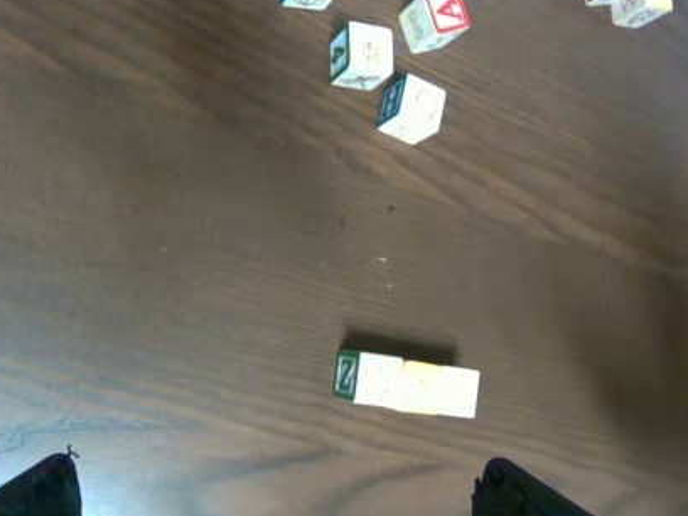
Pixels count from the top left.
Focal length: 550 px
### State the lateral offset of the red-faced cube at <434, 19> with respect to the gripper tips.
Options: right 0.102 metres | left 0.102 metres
right 0.102 metres

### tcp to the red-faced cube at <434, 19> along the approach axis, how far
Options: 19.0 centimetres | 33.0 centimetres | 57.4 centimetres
33.0 centimetres

